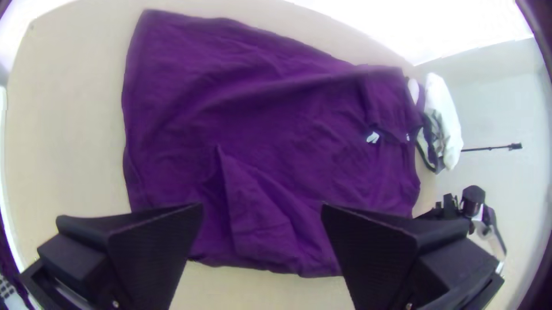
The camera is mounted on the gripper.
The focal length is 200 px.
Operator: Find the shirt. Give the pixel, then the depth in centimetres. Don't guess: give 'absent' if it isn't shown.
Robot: (276, 127), 25.1 centimetres
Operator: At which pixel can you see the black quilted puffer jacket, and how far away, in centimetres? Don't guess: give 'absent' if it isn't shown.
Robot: absent
